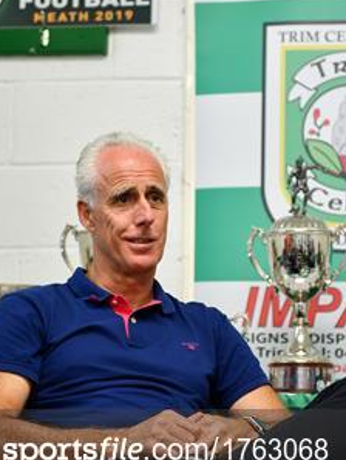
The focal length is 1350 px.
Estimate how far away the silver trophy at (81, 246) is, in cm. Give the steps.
Opposite edges: (68, 223), (73, 271)
Real span: about 11.6 cm
Span in the image = sqrt((73 - 68)^2 + (271 - 223)^2) = 48 px
Depth = focal length * real span / span in the image = 1350 * 11.6 / 48 = 326.2 cm
